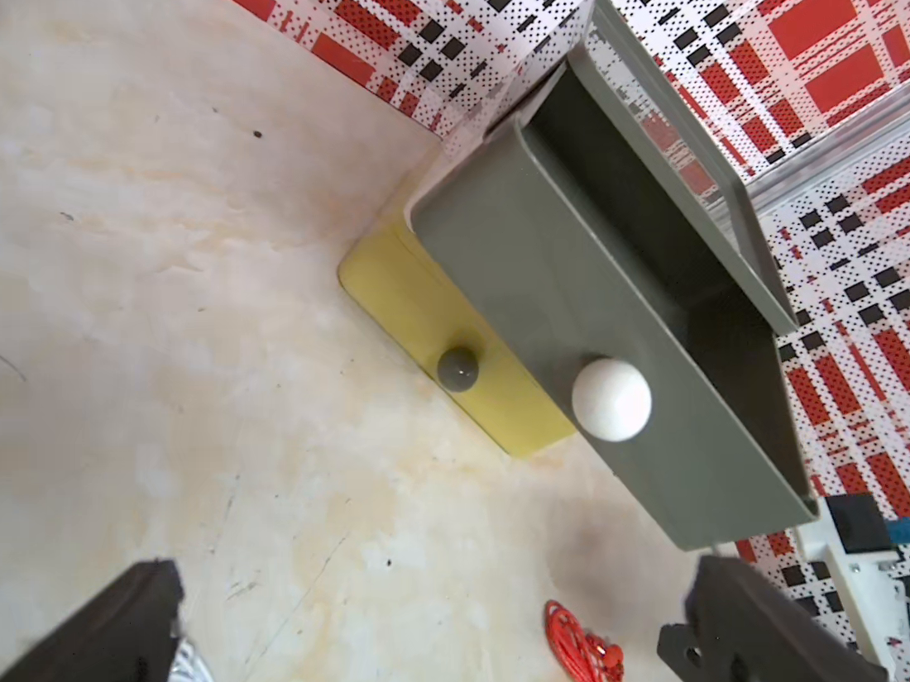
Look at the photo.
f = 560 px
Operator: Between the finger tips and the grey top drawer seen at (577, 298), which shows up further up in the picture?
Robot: the grey top drawer seen at (577, 298)
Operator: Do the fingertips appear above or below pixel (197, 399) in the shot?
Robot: below
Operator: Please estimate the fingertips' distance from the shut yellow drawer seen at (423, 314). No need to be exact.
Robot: 29 cm
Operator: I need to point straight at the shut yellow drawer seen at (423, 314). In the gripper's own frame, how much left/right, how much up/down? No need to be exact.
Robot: left 1 cm and down 11 cm
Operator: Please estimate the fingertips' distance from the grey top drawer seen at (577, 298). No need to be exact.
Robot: 13 cm
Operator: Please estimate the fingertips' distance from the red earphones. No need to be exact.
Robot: 35 cm
